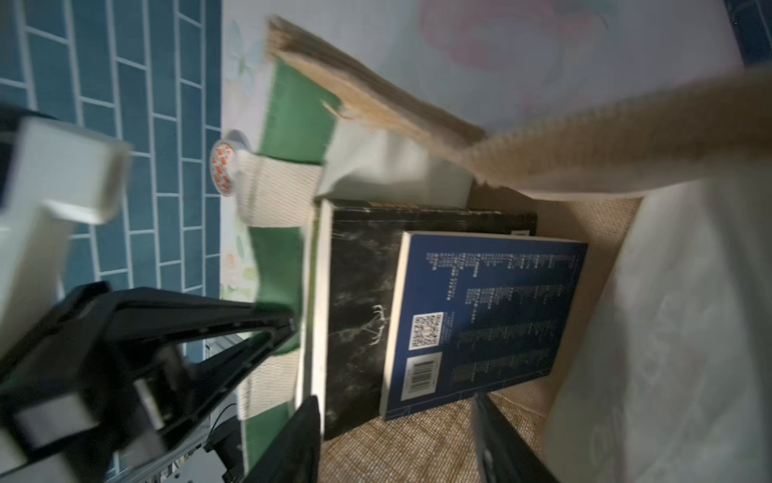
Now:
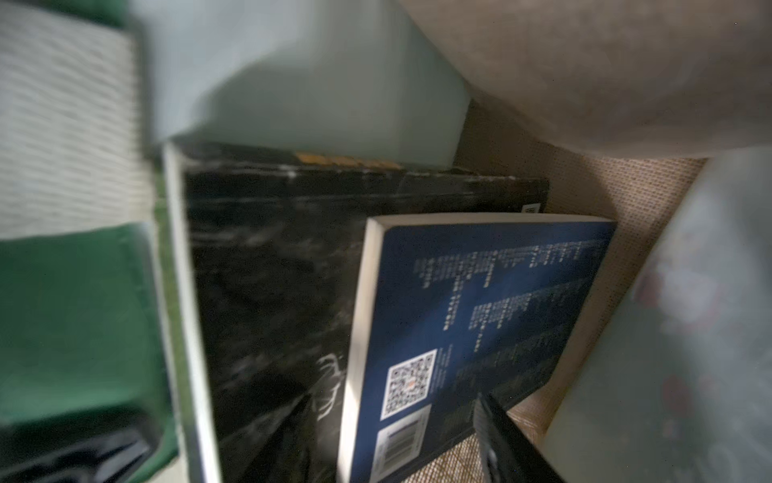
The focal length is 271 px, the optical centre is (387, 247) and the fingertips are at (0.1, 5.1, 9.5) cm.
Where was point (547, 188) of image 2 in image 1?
[534, 220]
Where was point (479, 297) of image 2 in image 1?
[470, 282]
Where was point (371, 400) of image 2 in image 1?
[403, 333]
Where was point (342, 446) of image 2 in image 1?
[386, 362]
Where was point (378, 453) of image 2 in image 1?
[407, 375]
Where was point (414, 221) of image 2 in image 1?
[426, 233]
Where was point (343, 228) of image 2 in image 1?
[388, 236]
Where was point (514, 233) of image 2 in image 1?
[491, 244]
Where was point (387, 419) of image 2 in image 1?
[413, 351]
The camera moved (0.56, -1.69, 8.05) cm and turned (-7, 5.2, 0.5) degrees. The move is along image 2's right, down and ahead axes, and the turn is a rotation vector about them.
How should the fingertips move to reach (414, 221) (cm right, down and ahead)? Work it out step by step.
Same point in image 1: (426, 233)
Lens distortion: small, but non-square pixels can throw off triangulation
Depth ≈ 9.0 cm
Right of the camera = (x − centre x) × depth ÷ focal length = (414 − 387) × 9.0 ÷ 271 = 0.9 cm
Down from the camera = (y − centre y) × depth ÷ focal length = (221 − 247) × 9.0 ÷ 271 = -0.9 cm
From the fingertips = (right, down, depth) − fingertips = (0.9, -0.9, 9.0) − (0.1, 5.1, 9.5) = (0.8, -6.0, -0.5) cm
Would closing now pinch that exact spot? no
